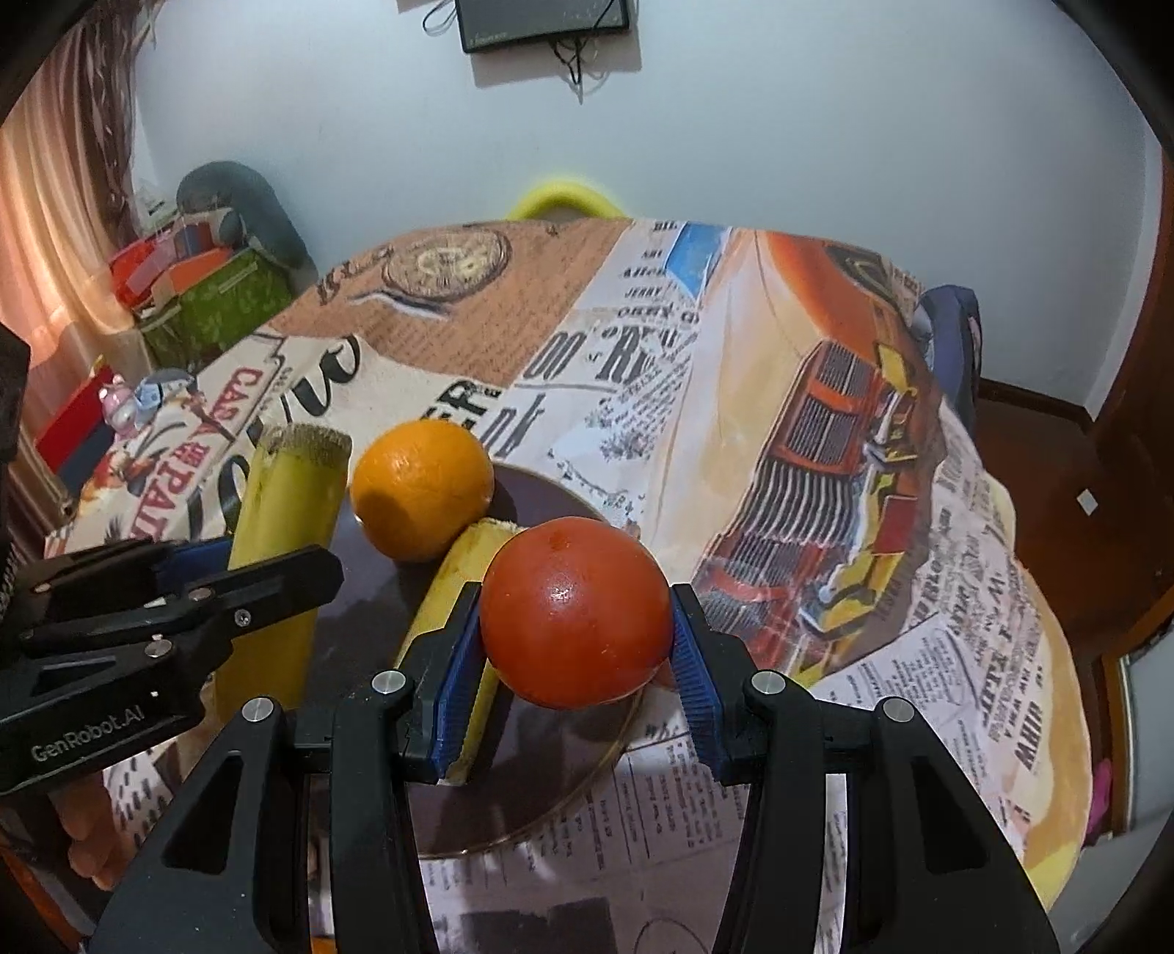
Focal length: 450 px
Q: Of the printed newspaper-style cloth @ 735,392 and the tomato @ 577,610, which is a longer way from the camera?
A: The printed newspaper-style cloth is more distant.
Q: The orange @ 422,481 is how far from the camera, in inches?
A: Close to 6.8 in.
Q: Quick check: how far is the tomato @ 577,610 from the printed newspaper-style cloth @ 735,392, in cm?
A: My estimate is 20.3 cm.
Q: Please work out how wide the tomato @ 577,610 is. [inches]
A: Just about 1.7 in.
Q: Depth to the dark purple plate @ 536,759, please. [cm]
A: I'd estimate 14.1 cm.
